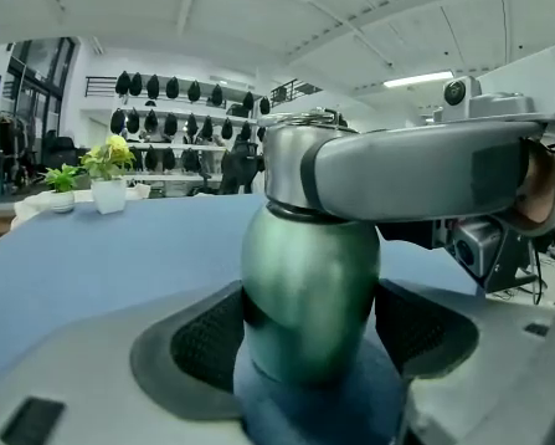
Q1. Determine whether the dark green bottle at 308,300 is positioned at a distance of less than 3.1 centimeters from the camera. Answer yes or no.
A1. no

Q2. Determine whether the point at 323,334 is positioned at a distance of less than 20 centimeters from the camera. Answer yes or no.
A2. yes

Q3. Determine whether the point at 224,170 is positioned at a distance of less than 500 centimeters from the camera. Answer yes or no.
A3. yes

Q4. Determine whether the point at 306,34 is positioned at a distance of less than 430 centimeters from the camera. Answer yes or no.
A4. yes

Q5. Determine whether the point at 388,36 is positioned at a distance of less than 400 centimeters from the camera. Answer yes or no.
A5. yes

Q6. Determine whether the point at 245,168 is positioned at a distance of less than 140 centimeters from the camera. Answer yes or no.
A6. no

